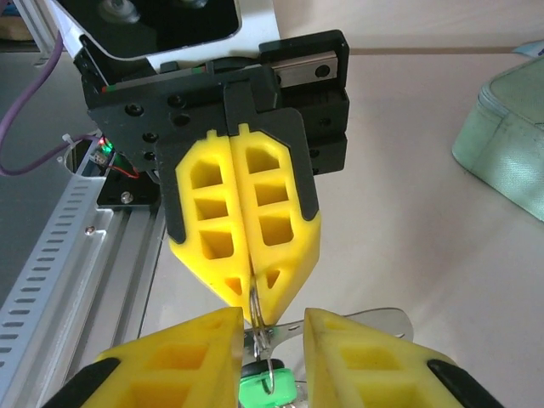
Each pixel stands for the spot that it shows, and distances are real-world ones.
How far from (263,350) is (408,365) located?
54mm

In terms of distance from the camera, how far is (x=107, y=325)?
28.7cm

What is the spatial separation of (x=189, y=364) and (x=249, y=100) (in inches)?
3.44

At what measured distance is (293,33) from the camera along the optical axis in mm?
626

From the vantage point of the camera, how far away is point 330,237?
34.4 cm

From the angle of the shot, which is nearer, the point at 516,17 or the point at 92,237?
the point at 92,237

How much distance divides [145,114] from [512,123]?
0.365 meters

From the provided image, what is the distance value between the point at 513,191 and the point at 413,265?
0.151 metres

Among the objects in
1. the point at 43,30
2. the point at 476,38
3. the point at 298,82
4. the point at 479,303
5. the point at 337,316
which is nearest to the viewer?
the point at 337,316

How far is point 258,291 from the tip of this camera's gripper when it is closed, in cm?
1.3

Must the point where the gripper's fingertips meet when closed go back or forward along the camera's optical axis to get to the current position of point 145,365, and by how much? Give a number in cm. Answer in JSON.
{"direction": "back", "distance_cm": 3.1}

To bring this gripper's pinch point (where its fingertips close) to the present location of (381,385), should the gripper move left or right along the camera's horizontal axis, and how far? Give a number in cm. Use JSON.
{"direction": "right", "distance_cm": 1.8}

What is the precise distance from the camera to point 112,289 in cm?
30.9

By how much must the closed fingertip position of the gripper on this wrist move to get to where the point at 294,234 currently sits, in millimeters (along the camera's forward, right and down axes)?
(12, 6, -24)

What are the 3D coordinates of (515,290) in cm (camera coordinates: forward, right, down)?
(30.3, 22.4, 7.9)

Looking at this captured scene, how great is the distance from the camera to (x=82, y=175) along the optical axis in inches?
16.10

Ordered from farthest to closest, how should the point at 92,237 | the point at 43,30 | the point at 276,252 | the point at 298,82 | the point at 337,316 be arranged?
the point at 43,30 > the point at 92,237 > the point at 298,82 > the point at 276,252 > the point at 337,316

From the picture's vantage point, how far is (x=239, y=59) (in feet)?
0.456

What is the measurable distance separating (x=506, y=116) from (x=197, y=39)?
35.4 cm

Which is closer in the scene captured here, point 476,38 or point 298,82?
point 298,82

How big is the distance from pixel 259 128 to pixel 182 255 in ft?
0.163

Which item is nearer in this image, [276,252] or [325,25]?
[276,252]

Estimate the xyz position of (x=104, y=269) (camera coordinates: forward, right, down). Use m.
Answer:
(0.324, -0.162, 0.063)

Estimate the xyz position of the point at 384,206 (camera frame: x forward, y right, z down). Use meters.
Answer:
(0.370, 0.127, 0.002)

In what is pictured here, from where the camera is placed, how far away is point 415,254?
32.9 centimetres

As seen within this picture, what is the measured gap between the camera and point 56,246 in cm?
34.0

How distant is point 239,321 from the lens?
8.3cm
